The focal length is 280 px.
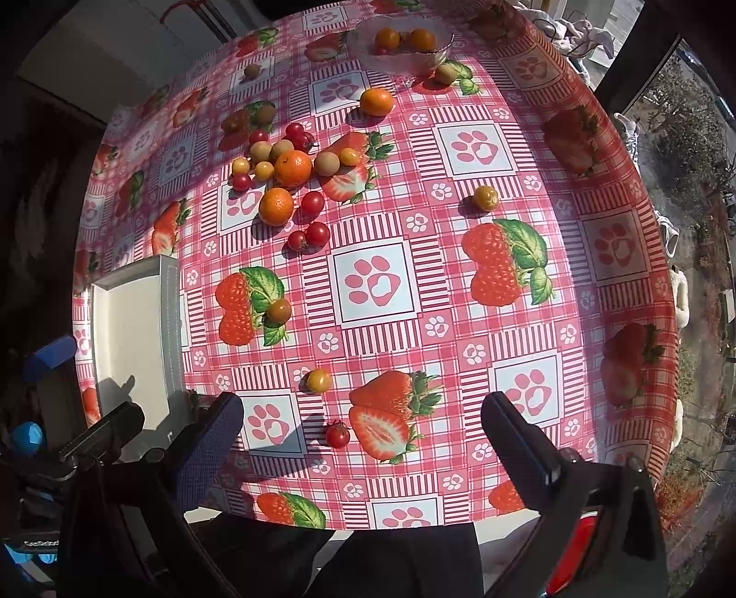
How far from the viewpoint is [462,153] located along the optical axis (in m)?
0.239

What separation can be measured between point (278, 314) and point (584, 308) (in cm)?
29.1

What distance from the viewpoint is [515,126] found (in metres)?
0.226

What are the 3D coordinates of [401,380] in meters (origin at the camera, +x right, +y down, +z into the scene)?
(0.035, 0.058, 0.240)

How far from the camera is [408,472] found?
0.234m

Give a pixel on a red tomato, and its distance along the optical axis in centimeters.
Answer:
(338,435), 23.4 centimeters

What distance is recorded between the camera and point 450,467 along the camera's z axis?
22.8 cm

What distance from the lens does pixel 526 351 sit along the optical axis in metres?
0.222

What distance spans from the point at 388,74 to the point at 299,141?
13.8 centimetres

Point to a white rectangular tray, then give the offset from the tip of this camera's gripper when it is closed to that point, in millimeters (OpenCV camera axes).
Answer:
(134,331), offset (-325, -11, 179)

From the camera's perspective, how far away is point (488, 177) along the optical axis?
0.765 feet

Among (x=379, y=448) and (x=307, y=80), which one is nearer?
(x=379, y=448)

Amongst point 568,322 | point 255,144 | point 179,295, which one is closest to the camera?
point 568,322

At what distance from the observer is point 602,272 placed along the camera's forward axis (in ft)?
0.667

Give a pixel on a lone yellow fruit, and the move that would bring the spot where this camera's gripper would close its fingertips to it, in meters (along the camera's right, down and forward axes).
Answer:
[486,197], offset (0.108, -0.138, 0.086)

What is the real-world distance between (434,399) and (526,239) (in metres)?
0.170

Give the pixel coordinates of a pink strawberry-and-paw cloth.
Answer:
(377, 285)

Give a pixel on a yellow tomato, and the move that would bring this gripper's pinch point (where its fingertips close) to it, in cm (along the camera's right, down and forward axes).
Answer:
(319, 380), offset (-3.7, 2.1, 10.9)

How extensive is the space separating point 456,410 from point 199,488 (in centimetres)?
21.6

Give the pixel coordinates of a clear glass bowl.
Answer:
(444, 44)

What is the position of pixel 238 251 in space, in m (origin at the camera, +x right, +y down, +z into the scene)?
(-0.132, -0.067, 0.279)

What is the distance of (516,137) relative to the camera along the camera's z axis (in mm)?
226
